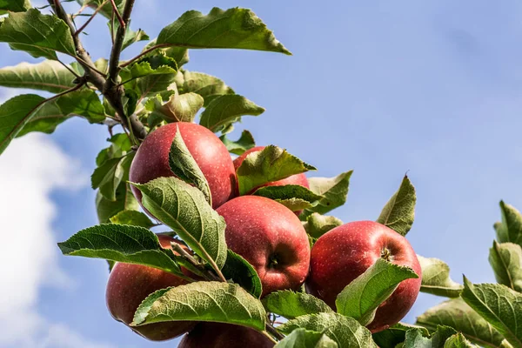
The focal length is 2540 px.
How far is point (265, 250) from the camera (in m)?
1.543
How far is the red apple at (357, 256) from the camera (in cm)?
156.0
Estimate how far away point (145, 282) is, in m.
1.559
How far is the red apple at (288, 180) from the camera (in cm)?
164.0
